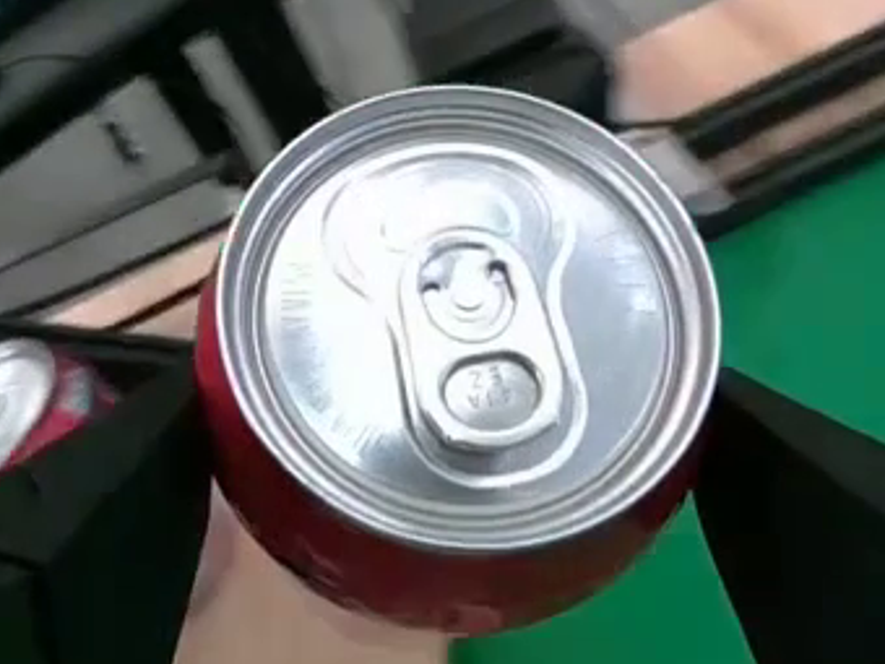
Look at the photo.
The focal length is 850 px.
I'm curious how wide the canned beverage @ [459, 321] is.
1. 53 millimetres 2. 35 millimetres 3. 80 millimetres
1.

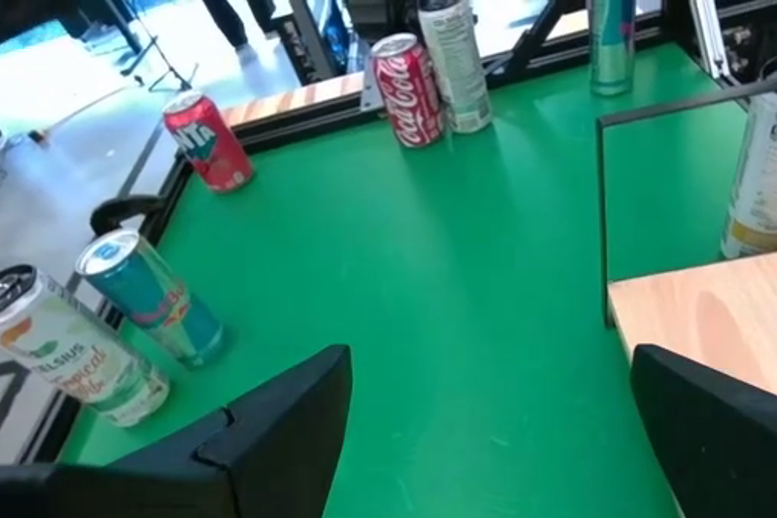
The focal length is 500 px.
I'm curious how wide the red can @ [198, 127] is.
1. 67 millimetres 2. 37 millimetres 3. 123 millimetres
1.

